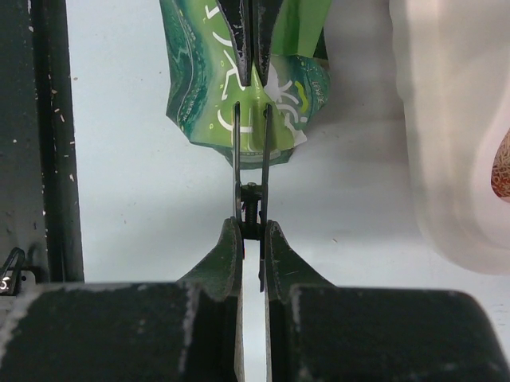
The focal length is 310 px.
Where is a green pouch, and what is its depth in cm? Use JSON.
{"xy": [205, 87], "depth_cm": 21.1}
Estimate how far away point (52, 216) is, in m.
0.368
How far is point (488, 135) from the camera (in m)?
0.187
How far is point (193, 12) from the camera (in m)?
0.200
